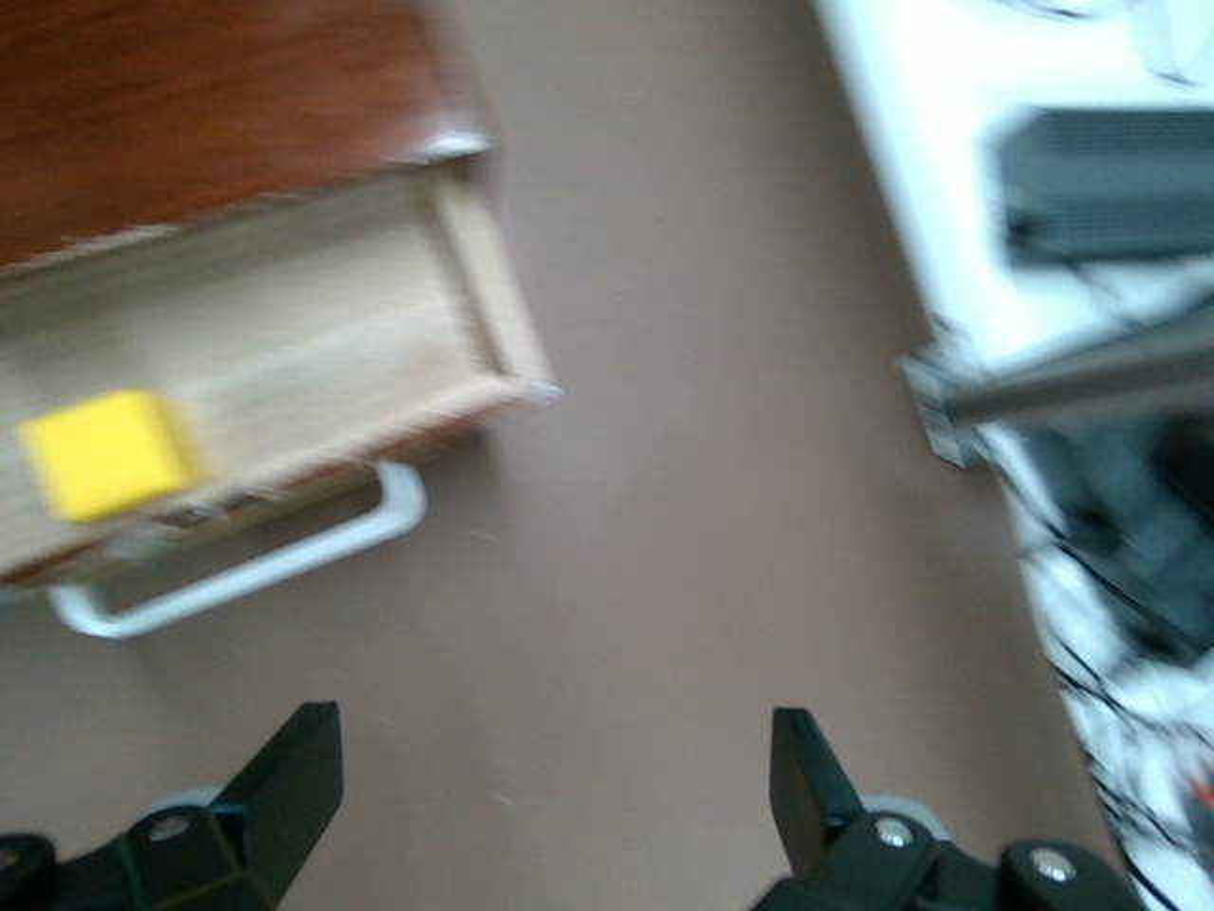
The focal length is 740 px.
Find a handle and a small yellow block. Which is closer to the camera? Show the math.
Handle: at (403, 507), depth ≈ 37.3 cm
Small yellow block: at (107, 454), depth ≈ 32.2 cm
Depths: 32.2 < 37.3
Answer: small yellow block
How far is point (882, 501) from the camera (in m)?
0.592
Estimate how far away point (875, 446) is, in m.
0.593
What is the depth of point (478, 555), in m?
0.525
